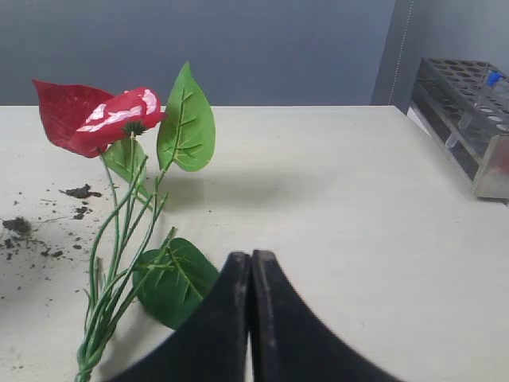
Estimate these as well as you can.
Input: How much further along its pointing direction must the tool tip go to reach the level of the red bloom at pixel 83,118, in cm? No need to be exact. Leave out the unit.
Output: 32
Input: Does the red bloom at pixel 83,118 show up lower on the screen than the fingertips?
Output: no
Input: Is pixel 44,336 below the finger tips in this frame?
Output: yes
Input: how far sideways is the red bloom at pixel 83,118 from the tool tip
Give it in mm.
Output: 178 left
